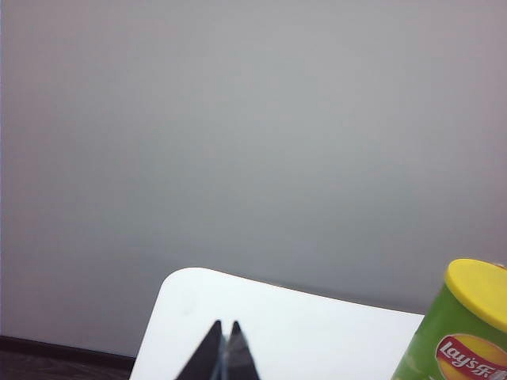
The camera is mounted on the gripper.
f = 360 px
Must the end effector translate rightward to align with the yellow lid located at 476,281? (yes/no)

yes

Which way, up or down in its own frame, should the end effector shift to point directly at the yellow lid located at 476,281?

down

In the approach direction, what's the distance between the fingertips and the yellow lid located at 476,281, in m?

0.120 m

